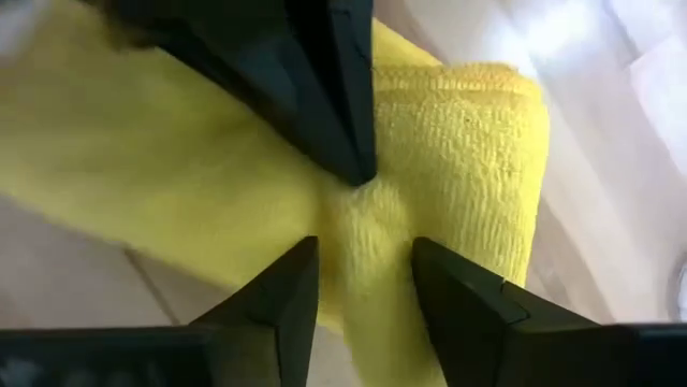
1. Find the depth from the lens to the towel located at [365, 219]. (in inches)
4.3 inches
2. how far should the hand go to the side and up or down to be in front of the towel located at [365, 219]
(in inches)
left: 0.1 inches / up: 0.4 inches
